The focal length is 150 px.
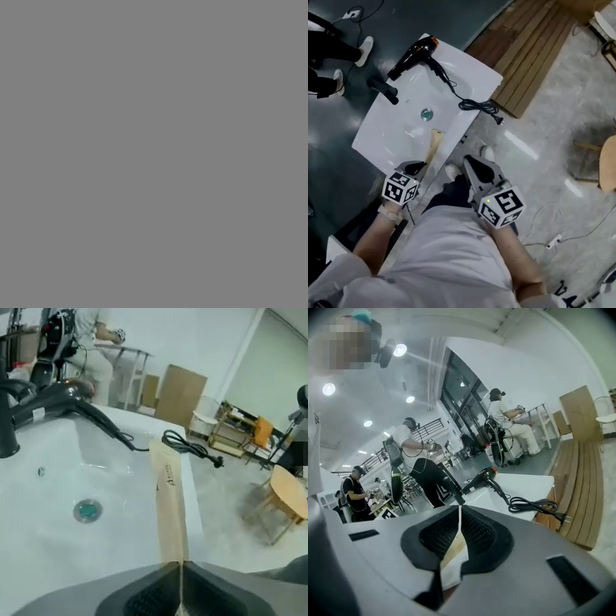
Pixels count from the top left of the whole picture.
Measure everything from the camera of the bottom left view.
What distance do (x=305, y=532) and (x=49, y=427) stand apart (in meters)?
2.678

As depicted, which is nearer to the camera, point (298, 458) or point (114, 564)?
point (114, 564)

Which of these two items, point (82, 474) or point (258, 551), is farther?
point (258, 551)

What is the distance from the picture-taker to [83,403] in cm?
36.1

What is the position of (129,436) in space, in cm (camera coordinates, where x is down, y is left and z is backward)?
(-6.7, 6.4, -38.8)

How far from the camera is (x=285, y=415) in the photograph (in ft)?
7.287

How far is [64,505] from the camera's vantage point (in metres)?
0.284

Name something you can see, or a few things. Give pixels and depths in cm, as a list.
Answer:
- drain (87, 511): 28.9 cm
- stick (168, 499): 12.6 cm

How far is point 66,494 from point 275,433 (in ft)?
11.189

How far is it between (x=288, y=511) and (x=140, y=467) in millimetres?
1164

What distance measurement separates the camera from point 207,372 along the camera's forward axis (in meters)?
2.106

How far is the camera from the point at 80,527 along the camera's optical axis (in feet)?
0.848

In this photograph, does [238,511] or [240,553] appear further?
[238,511]

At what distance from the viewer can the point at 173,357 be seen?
2.042 metres

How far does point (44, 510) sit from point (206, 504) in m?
1.386

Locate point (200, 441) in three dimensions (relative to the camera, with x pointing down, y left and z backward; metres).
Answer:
(-0.390, -0.811, -2.551)

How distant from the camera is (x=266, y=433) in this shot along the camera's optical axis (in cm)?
198.7

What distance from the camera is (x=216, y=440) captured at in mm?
2361
